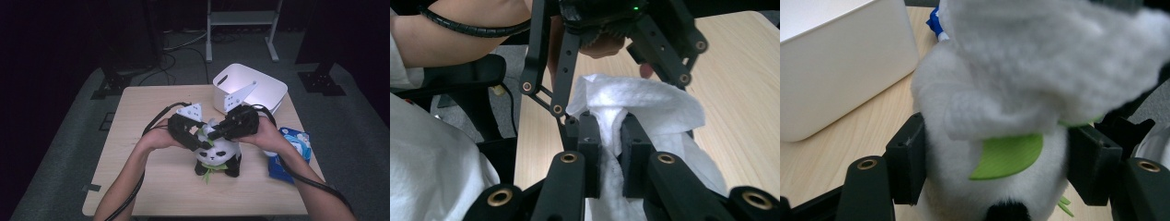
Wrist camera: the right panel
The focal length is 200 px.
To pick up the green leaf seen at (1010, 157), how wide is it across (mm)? 14
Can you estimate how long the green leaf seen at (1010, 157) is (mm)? 23
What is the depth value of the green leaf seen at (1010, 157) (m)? 0.074
